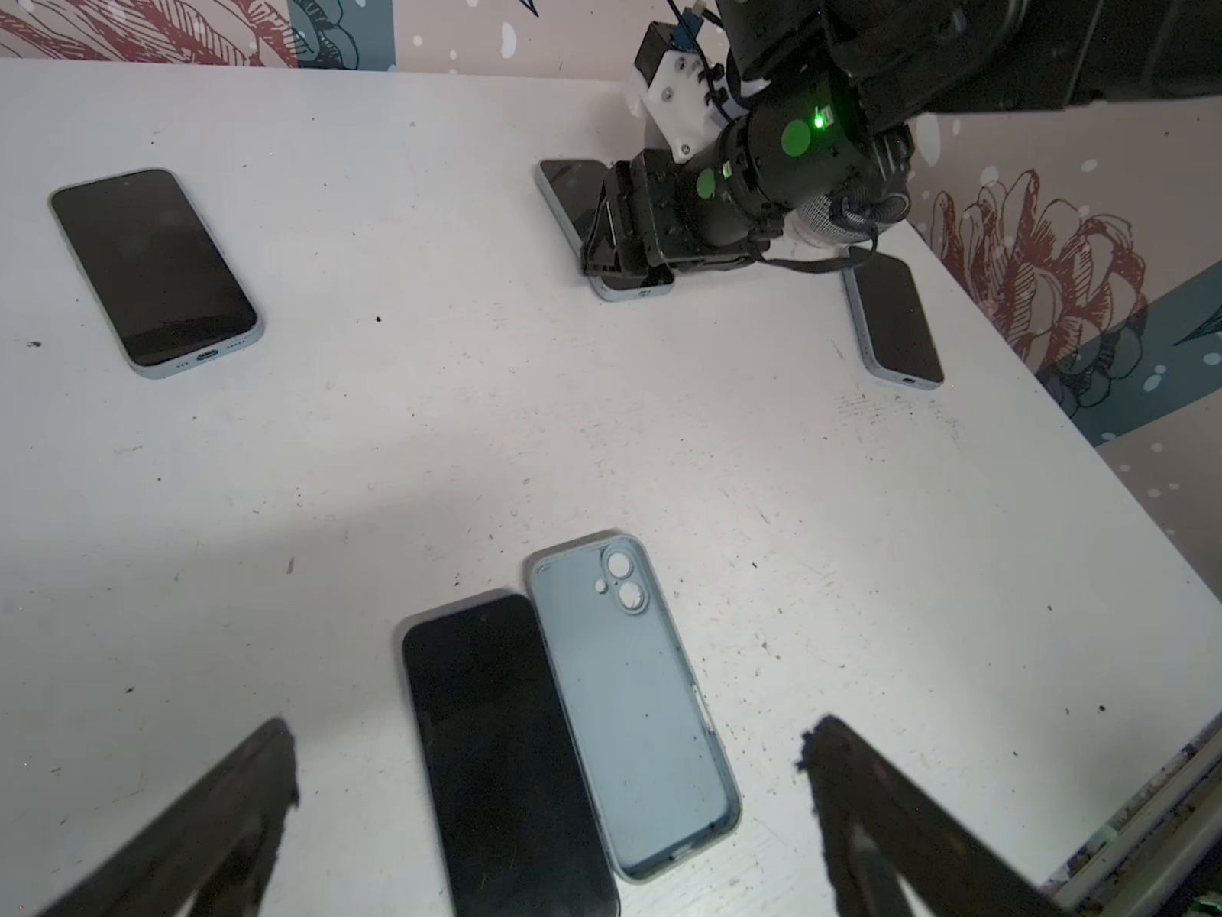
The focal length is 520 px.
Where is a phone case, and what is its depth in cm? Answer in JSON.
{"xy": [655, 769], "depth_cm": 26.7}
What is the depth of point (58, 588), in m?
0.242
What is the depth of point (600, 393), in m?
0.370
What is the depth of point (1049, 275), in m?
0.532
